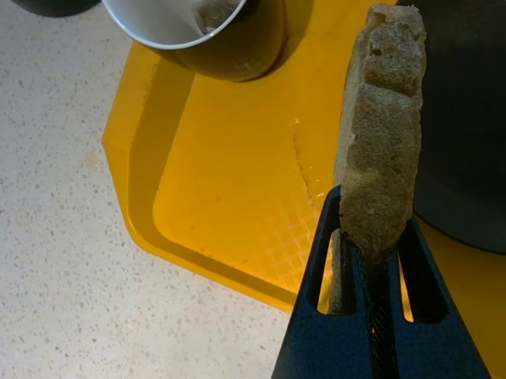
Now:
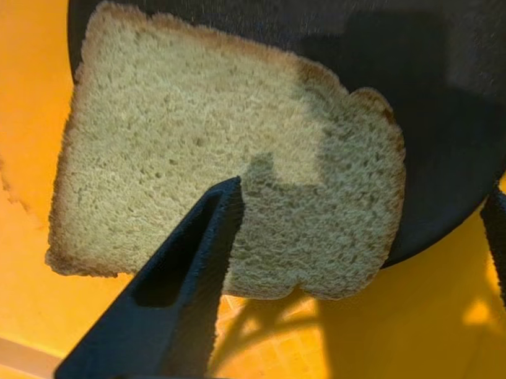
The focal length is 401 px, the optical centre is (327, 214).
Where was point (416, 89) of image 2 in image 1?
out of view
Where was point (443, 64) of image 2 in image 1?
out of view
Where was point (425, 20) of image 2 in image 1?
out of view
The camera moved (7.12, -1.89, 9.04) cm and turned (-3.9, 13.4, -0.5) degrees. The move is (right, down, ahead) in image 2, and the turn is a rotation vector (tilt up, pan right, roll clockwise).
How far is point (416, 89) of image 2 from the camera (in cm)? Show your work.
Same point in image 1: out of view, so can't triangulate
Depth ≈ 18.2 cm
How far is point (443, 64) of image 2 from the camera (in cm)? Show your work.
Same point in image 1: out of view, so can't triangulate
Depth ≈ 18.1 cm
